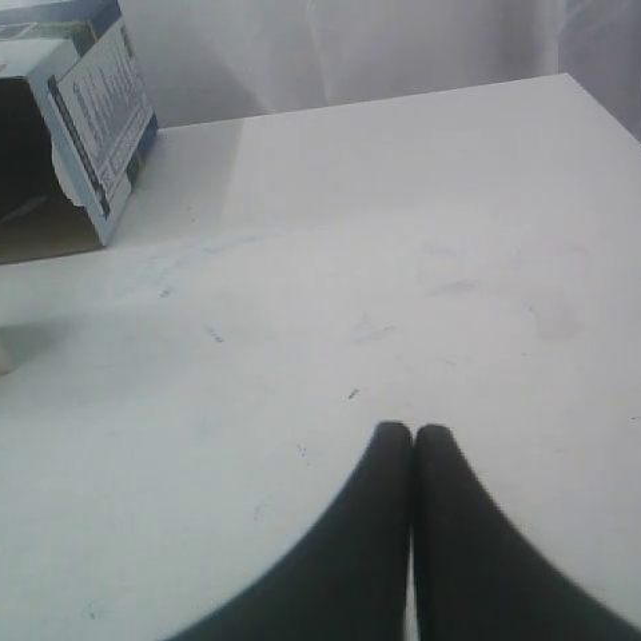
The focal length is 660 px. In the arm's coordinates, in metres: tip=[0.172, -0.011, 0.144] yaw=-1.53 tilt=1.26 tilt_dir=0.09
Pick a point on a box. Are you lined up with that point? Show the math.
Box: at (60, 127)
Where the gripper would land if lowered straight down: below the image
Error right in the image ≈ -0.242 m
Error up in the image ≈ 0.343 m
Image right, in the arm's axes = (cos(yaw), sin(yaw)) = (cos(-1.53), sin(-1.53)) = (0.041, -0.999)
Image up, in the arm's axes = (-sin(yaw), cos(yaw)) = (0.999, 0.041)
Move = error right × image right + error up × image up = -0.242 × (0.041, -0.999) + 0.343 × (0.999, 0.041) = (0.333, 0.256) m
Goal = tip + move = (0.172, -0.011) + (0.333, 0.256) = (0.505, 0.245) m
Length of the move = √(0.333² + 0.256²) = 0.420 m
Lined up (within 0.02 m)? 0.420 ≥ 0.02, so no
